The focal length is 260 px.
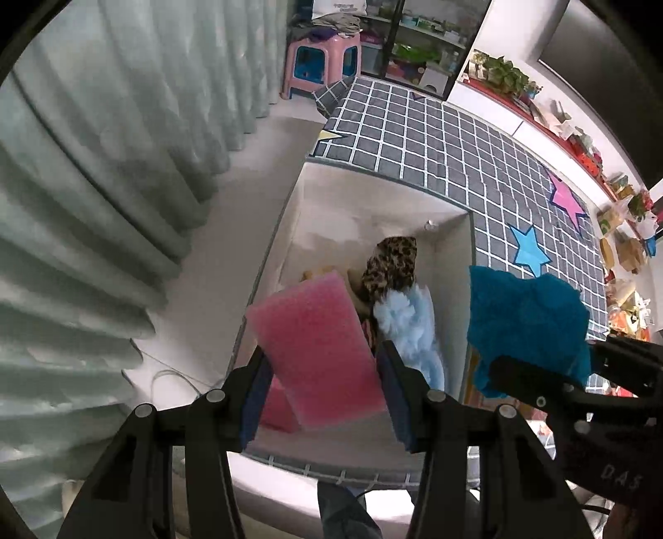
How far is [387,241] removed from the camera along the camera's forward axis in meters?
0.302

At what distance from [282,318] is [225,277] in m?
0.825

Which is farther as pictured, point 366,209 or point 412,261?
point 366,209

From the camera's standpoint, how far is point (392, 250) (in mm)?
292

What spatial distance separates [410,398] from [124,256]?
30.59 inches

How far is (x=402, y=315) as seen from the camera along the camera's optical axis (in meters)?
0.215

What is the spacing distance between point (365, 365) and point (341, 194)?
0.769ft

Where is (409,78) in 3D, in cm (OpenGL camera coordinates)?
(54.7, 133.2, -119.6)

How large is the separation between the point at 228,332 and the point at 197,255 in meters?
0.315

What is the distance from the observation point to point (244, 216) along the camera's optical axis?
0.931m

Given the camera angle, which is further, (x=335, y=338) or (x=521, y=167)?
(x=521, y=167)

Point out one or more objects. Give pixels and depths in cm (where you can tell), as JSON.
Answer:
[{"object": "white box", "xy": [452, 265], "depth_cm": 27.4}, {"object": "pink stool", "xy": [319, 62]}, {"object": "pink sponge", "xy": [315, 353], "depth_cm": 10.4}]

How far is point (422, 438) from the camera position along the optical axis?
6.2cm

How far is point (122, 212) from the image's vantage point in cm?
48.4

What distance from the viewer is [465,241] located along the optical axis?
0.252 meters

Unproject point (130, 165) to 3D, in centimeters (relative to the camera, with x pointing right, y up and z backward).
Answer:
(-49.6, 30.0, -45.7)

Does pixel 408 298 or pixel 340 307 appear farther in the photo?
pixel 408 298

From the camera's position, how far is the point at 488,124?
123.4 centimetres
